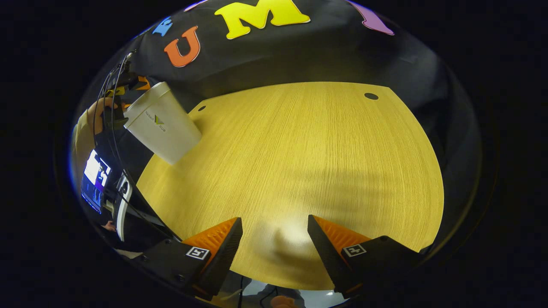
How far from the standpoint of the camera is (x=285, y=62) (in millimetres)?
439

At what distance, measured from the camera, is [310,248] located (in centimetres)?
17.2

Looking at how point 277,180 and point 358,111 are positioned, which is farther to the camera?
point 358,111

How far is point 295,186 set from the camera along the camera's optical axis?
0.252 meters

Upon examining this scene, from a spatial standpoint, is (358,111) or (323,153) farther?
(358,111)

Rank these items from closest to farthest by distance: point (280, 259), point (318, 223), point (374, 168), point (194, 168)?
point (318, 223) < point (280, 259) < point (374, 168) < point (194, 168)

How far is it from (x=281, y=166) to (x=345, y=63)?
20.69 inches

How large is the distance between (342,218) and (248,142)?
302 millimetres

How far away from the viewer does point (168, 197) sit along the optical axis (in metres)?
0.322

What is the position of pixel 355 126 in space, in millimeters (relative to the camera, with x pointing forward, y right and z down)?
(298, 208, -93)

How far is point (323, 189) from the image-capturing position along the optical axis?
0.232 meters

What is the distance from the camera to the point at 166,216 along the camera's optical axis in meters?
0.280

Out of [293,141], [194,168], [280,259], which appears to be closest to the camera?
[280,259]

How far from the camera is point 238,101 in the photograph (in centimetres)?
56.4

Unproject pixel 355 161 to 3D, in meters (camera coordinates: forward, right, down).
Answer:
(0.244, 0.165, 0.007)

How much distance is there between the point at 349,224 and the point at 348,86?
1.833 feet

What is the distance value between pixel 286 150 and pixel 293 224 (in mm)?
183

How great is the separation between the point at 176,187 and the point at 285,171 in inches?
13.54

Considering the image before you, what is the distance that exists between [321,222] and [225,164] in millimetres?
284

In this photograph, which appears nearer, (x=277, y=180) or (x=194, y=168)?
(x=277, y=180)

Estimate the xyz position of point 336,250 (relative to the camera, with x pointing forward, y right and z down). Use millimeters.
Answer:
(72, 46, 79)

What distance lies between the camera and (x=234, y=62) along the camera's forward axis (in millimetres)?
465

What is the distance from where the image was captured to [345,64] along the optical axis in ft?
1.191
